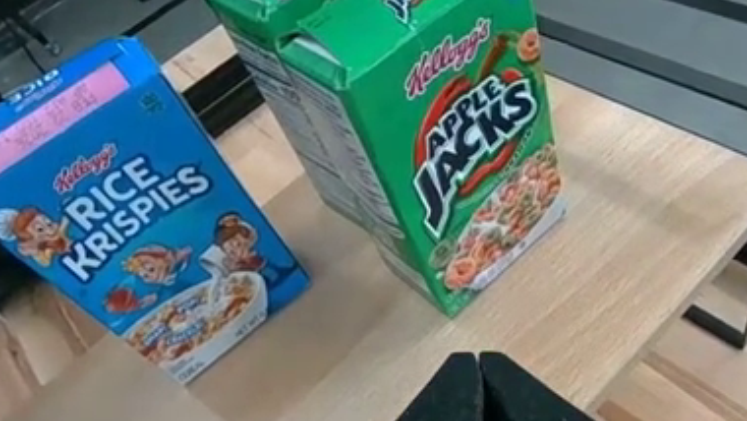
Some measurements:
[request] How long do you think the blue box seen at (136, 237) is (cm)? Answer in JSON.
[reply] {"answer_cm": 12.7}
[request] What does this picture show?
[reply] A blue Rice Krispies box and green cereal boxes, one labeled Apple Jacks, stand on a light wooden surface, with a black gripper at the bottom edge.
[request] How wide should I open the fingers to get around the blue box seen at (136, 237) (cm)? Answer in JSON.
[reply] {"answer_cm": 7.2}
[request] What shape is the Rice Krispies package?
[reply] It is a rectangular box.
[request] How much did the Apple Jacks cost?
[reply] Can't tell from the photo.
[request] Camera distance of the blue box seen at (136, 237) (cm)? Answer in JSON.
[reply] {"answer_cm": 22.7}
